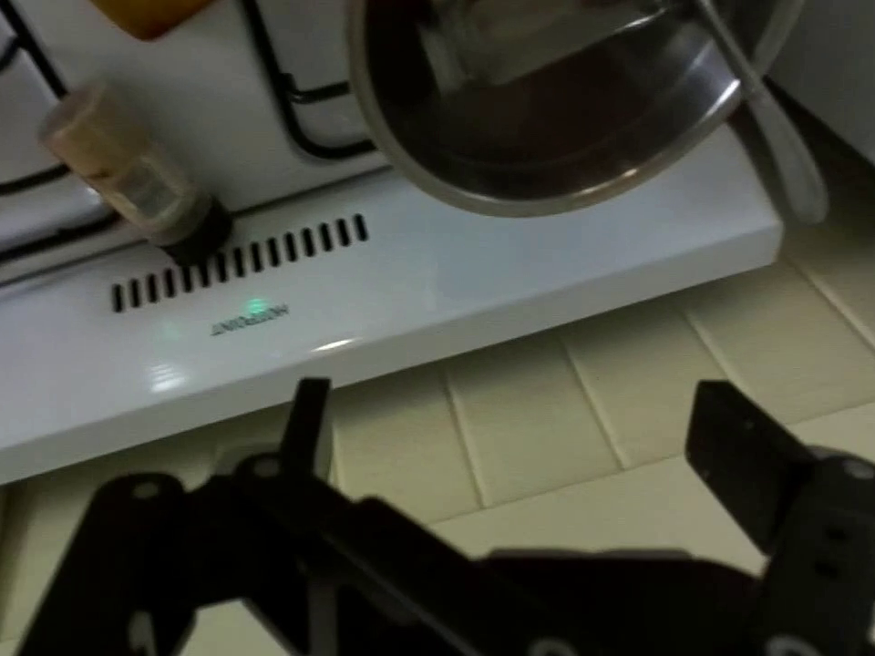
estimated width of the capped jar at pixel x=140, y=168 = 4.2 cm
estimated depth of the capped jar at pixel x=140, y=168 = 34.3 cm
